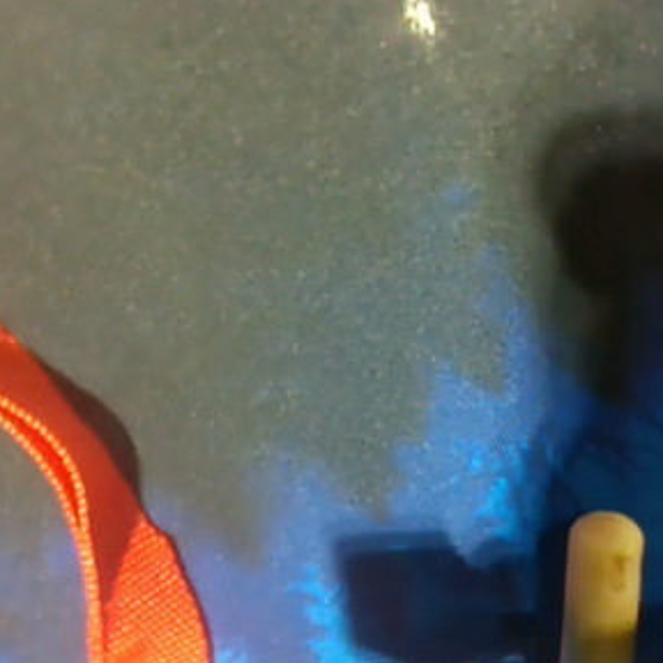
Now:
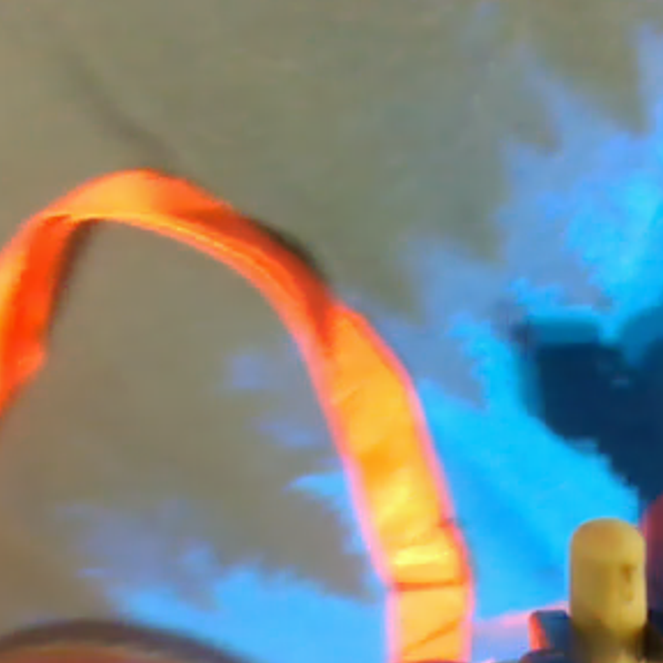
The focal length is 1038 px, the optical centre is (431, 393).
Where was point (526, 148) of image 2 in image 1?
[447, 377]
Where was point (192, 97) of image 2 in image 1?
[7, 191]
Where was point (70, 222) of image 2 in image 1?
out of view
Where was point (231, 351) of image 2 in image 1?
out of view
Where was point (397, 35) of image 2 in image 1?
[317, 192]
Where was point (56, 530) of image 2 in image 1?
out of view
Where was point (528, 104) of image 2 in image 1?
[465, 325]
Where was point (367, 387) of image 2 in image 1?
[149, 637]
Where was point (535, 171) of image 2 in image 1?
[451, 409]
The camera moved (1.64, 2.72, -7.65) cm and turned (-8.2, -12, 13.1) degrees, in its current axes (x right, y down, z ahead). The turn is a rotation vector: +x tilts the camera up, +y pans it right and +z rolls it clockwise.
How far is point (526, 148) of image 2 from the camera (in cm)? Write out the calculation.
Same point in image 1: (447, 377)
Lens distortion: small
Corrected for the turn = (447, 377) rotated by (8.2, 12, -13.1) degrees = (647, 197)
Parallax in x = 647 - 526 = 121 px
Pixels from centre = 647 - 431 = 216 px
Depth = (focal length · move right - pixels from centre · move ahead) / parallax = (1038 · 1.64 - 216 · (-7.65)) / 121 = (1702.32 - (-1652.4)) / 121 = 3354.72 / 121 = 27.7 cm
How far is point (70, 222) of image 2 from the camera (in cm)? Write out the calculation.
Same point in image 1: out of view, so can't triangulate
Depth ≈ 28.2 cm
